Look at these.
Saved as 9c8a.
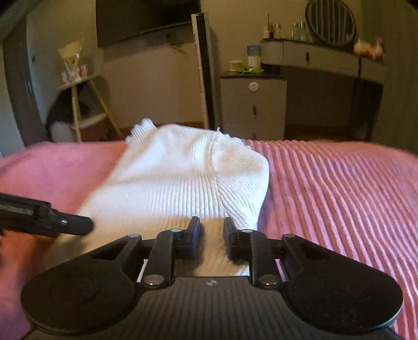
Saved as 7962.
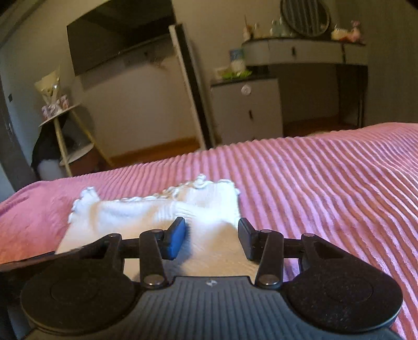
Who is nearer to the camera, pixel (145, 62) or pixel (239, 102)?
Pixel (239, 102).
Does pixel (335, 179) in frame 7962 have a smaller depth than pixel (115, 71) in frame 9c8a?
Yes.
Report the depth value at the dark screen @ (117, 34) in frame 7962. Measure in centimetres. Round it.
108 centimeters.
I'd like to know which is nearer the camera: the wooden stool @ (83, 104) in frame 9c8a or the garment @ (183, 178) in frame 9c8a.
The garment.
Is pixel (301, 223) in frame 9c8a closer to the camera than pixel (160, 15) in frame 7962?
Yes.
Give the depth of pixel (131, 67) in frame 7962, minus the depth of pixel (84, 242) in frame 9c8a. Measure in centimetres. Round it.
118 centimeters.
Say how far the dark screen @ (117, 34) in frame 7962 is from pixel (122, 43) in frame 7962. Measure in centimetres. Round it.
10 centimeters.
